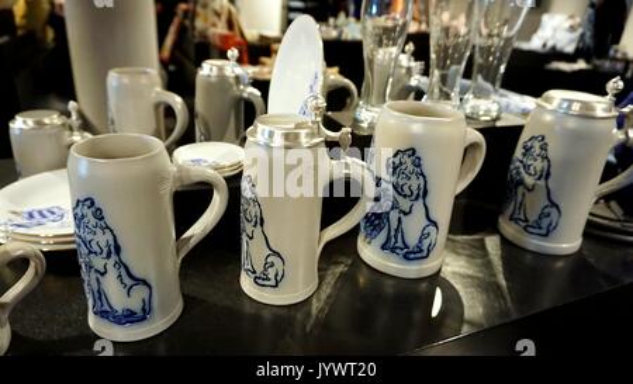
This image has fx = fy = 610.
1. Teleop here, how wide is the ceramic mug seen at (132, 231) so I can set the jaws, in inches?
It's about 5.2 in across.
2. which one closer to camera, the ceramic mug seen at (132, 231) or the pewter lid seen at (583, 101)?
The ceramic mug is the nearer one.
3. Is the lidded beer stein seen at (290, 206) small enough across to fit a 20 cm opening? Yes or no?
Yes
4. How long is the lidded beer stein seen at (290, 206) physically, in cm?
Somewhere around 20.9 cm.
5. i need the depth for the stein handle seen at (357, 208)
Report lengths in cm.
65.7 cm from the camera.
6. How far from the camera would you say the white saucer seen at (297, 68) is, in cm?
That's 81.2 cm.
